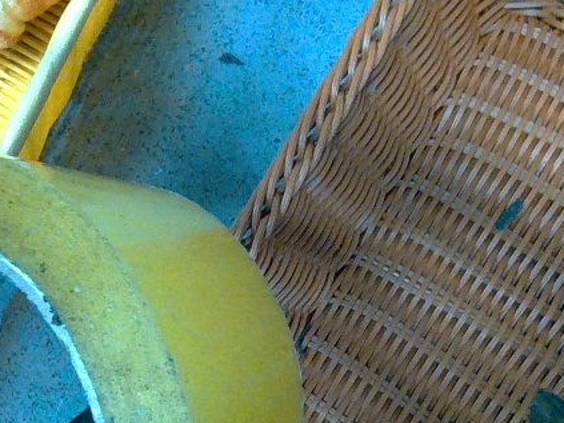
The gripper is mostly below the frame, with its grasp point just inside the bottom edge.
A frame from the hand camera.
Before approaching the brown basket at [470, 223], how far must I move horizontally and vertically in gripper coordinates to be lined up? 3.1 in right, 1.0 in down.
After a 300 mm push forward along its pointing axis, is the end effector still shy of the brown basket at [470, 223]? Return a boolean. False
